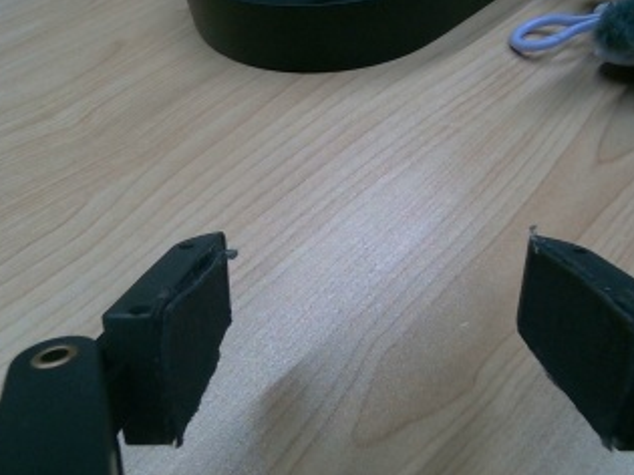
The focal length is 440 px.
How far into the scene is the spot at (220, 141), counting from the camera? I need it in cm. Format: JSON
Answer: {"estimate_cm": 17.9}
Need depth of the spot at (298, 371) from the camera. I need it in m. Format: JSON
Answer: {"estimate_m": 0.121}
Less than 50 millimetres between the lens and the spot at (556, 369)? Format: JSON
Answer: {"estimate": false}
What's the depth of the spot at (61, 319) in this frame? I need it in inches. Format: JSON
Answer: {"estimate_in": 5.5}
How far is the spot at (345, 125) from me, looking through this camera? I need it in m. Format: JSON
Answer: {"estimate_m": 0.177}
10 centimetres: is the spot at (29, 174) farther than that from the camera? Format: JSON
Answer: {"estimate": true}
